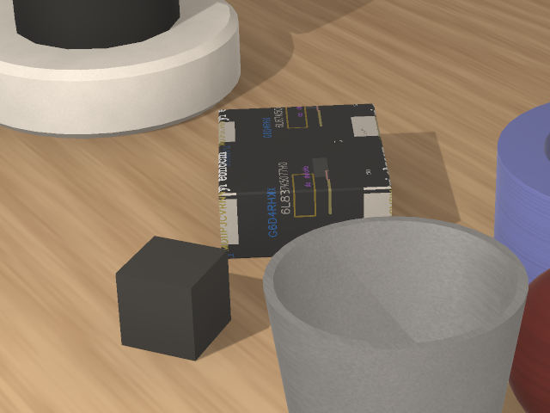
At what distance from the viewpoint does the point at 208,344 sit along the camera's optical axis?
23.16 inches

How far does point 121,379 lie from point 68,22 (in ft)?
0.794

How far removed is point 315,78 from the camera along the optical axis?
0.811m

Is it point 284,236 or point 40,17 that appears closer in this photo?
point 284,236

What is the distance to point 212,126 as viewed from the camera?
2.504 ft

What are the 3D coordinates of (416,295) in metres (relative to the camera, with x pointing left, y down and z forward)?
(-0.045, 0.028, 0.504)

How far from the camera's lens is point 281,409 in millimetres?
551

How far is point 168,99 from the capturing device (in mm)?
754

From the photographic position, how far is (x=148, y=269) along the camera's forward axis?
579 mm

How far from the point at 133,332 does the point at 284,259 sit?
0.124 m

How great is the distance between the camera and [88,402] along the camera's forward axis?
1.833 feet

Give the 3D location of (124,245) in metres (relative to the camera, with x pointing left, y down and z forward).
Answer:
(0.062, 0.016, 0.660)

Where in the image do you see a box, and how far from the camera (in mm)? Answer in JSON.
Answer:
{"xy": [296, 173], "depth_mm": 647}

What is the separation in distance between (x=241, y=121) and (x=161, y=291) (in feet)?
0.464

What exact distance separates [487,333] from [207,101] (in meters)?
0.356

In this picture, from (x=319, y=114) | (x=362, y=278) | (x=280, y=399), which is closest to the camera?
(x=362, y=278)

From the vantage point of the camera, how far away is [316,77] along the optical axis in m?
0.812

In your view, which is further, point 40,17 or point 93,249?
point 40,17
